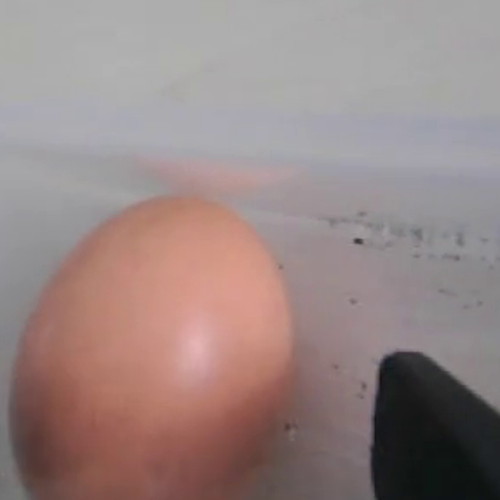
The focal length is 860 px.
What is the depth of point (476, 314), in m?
0.14
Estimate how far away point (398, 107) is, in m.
0.15
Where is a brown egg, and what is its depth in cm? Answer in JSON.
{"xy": [155, 366], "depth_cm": 11.3}
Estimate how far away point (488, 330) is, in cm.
13.6
